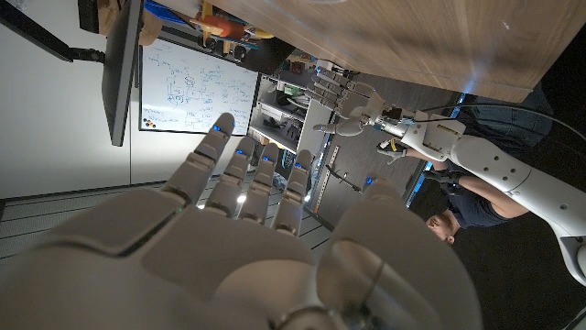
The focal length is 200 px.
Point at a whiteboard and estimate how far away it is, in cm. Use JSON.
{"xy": [196, 86], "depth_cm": 204.2}
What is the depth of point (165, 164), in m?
2.392
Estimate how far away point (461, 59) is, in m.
0.396
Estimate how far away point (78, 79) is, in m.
1.681
